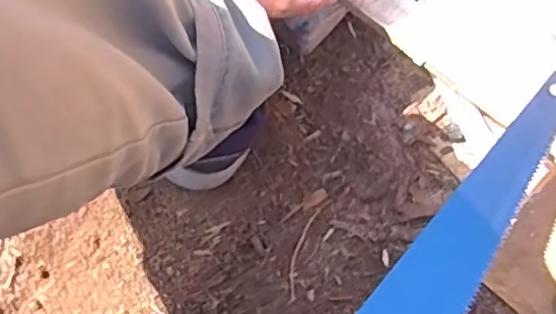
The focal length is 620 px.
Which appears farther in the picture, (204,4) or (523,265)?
(523,265)

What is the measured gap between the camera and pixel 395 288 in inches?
19.03

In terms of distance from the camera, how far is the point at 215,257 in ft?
1.845

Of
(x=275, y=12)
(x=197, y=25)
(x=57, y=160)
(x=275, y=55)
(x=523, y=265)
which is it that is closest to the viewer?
(x=57, y=160)

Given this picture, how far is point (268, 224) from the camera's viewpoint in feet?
1.891

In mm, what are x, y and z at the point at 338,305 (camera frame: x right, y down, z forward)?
(55, 134, 569)

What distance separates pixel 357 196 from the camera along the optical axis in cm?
59.9

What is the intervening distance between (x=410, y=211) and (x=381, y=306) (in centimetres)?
13.4

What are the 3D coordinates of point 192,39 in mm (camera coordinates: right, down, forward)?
(-48, -66, 348)

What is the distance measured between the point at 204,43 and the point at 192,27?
11 millimetres

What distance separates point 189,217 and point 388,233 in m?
0.187

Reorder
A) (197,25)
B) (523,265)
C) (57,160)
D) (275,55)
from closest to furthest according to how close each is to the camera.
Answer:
(57,160)
(197,25)
(275,55)
(523,265)

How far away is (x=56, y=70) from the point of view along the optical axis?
214 millimetres

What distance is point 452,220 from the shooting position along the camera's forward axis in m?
0.488

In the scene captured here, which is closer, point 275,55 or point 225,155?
point 275,55

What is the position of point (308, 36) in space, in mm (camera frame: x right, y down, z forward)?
(28, -109, 554)

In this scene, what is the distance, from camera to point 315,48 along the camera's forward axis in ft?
2.009

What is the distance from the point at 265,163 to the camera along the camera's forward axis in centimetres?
58.2

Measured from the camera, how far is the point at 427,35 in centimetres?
52.5

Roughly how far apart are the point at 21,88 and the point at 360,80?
0.449 meters

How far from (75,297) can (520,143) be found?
39.6 cm

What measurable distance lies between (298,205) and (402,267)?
0.438 feet

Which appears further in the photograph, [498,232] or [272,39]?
[498,232]
